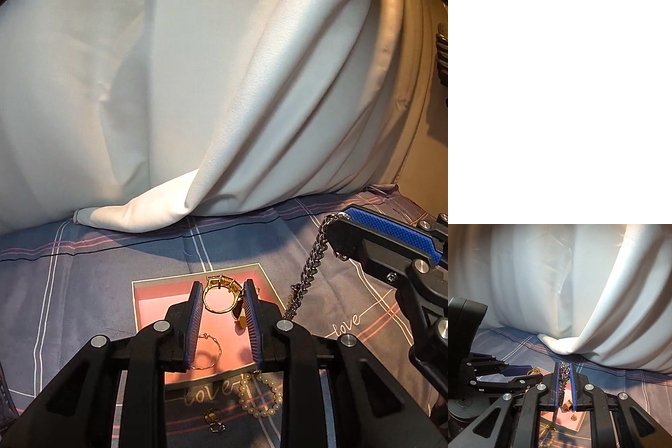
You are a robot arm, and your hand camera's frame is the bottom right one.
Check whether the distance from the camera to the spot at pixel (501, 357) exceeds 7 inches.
Yes
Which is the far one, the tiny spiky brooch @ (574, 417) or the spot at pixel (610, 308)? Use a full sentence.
Given the tiny spiky brooch @ (574, 417) and the spot at pixel (610, 308), the farther one from the lens is the tiny spiky brooch @ (574, 417).
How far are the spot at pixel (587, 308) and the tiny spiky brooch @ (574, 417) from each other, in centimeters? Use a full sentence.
Measured point to point, the spot at pixel (587, 308) and the tiny spiky brooch @ (574, 417) are 33.8 centimeters apart.
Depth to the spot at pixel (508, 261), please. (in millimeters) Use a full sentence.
The camera is separated from the spot at pixel (508, 261) by 332 millimeters.
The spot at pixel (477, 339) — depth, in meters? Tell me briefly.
The depth of the spot at pixel (477, 339) is 0.548 meters.
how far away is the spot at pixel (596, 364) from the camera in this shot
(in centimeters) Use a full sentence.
Seen from the camera, the spot at pixel (596, 364) lies at a depth of 46.4 centimeters.
